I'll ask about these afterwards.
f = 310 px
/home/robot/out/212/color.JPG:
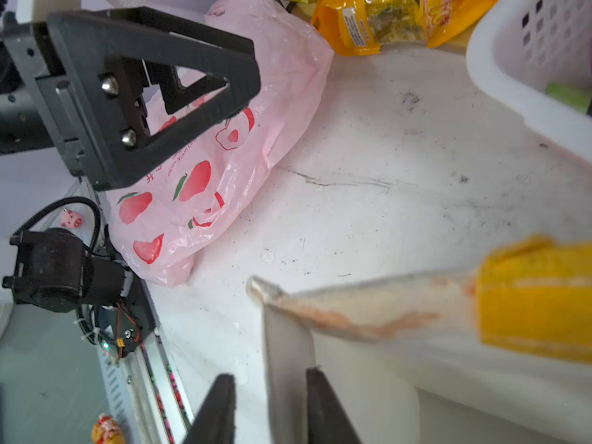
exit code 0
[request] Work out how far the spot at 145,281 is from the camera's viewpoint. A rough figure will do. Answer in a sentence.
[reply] From where the picture was taken, the spot at 145,281 is about 40 cm away.
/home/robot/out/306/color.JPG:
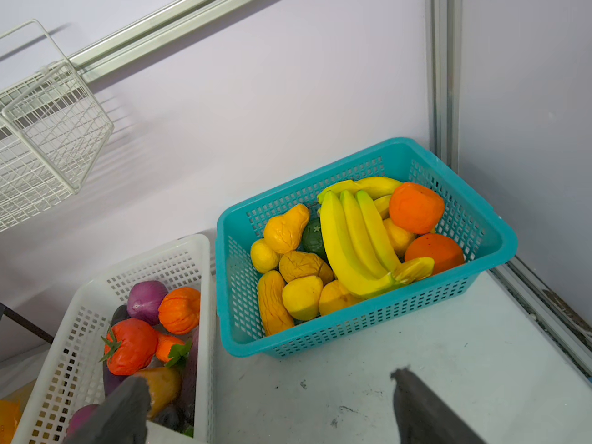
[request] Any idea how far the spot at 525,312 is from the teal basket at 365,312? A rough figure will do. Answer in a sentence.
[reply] The Euclidean distance from the spot at 525,312 to the teal basket at 365,312 measures 21 cm.
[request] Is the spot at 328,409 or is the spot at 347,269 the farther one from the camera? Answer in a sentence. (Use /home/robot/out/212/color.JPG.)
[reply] As for the spot at 328,409 and the spot at 347,269, the farther away is the spot at 347,269.
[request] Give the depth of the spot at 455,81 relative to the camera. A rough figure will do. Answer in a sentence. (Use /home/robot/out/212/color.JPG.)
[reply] Relative to the camera, the spot at 455,81 sits at a depth of 31 cm.
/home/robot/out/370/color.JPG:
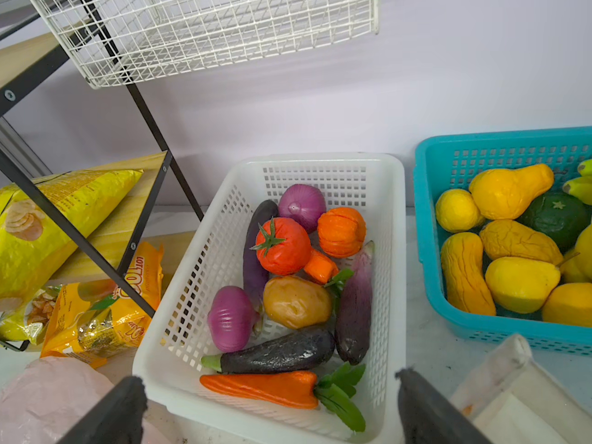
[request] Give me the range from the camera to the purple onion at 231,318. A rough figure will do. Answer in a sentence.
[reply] The purple onion at 231,318 appears at a camera distance of 36 cm.
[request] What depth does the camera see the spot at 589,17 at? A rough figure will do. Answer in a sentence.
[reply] The picture puts the spot at 589,17 at a depth of 33 cm.
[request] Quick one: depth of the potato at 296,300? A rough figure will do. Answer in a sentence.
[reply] The potato at 296,300 is at a depth of 38 cm.
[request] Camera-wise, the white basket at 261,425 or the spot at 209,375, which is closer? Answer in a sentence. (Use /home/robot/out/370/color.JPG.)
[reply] The nearer to the camera, of the white basket at 261,425 and the spot at 209,375, is the white basket at 261,425.
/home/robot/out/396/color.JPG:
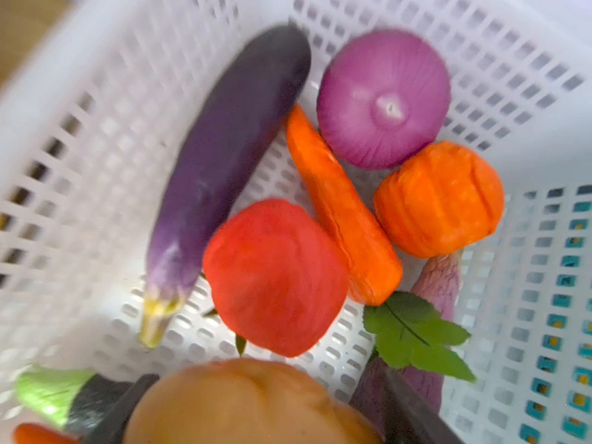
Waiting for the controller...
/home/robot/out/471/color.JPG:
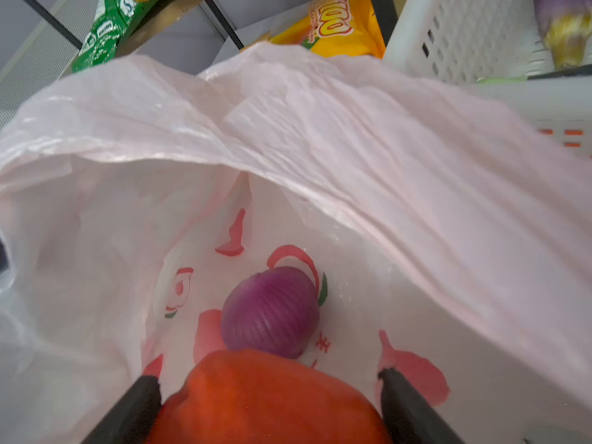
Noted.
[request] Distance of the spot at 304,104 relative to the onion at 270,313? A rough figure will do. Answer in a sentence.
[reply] Measured point to point, the onion at 270,313 and the spot at 304,104 are 14 cm apart.
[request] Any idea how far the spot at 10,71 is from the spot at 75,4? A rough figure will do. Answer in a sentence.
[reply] The spot at 10,71 and the spot at 75,4 are 13 cm apart.
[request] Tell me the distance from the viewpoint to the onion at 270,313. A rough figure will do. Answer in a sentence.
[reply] The camera's distance to the onion at 270,313 comes out to 20 cm.
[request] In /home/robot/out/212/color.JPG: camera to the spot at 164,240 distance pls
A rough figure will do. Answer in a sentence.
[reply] The camera's distance to the spot at 164,240 comes out to 35 cm.
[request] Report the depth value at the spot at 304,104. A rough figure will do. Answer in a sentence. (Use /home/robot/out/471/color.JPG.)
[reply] The distance from the camera to the spot at 304,104 is 9 cm.
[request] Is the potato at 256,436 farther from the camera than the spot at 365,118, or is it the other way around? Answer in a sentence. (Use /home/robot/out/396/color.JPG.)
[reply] Of the potato at 256,436 and the spot at 365,118, the camera is farther from the spot at 365,118.
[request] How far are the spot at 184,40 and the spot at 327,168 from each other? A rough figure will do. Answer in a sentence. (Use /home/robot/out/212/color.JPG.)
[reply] Measured in 3D, the distance from the spot at 184,40 to the spot at 327,168 is 24 cm.
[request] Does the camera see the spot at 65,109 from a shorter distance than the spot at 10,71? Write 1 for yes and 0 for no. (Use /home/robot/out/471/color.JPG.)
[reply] 1
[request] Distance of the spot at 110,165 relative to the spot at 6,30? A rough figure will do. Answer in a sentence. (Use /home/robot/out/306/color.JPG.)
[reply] Going straight from the spot at 6,30 to the spot at 110,165 covers 18 cm.
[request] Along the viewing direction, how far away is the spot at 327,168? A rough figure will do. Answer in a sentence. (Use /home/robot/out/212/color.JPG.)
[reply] Along the camera's viewing axis, the spot at 327,168 is 35 cm out.
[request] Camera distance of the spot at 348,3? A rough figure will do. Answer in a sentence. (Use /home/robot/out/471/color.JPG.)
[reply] The spot at 348,3 lies at roughly 28 cm from the camera.
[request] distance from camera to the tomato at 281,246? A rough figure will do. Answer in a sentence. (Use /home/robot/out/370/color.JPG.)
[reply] Measured from the camera, the tomato at 281,246 is 39 cm away.
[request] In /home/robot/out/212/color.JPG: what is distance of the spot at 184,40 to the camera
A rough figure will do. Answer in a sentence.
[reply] The depth at the spot at 184,40 is 12 cm.
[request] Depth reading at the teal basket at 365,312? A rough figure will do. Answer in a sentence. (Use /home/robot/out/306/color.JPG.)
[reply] From the look of it, the teal basket at 365,312 is 34 cm from the camera.
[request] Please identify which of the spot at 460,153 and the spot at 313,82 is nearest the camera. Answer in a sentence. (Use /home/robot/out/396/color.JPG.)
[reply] Of the spot at 313,82 and the spot at 460,153, the one nearer the lens is the spot at 460,153.
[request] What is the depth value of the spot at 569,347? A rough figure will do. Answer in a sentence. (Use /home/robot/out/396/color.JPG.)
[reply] The camera sees the spot at 569,347 at a depth of 16 cm.
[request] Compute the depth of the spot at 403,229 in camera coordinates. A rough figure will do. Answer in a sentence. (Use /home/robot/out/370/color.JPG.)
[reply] The spot at 403,229 has a depth from the camera of 36 cm.
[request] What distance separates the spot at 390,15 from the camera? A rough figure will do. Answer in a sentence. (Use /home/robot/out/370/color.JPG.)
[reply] The distance from the camera to the spot at 390,15 is 35 cm.
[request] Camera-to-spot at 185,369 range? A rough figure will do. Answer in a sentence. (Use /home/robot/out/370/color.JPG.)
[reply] The distance from the camera to the spot at 185,369 is 36 cm.
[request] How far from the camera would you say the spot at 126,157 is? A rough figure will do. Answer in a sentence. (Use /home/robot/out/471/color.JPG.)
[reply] The distance between the lens and the spot at 126,157 is 8 cm.
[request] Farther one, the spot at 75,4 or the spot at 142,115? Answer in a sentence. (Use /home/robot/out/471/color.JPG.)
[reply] Between the spot at 75,4 and the spot at 142,115, the object deeper in the scene is the spot at 75,4.
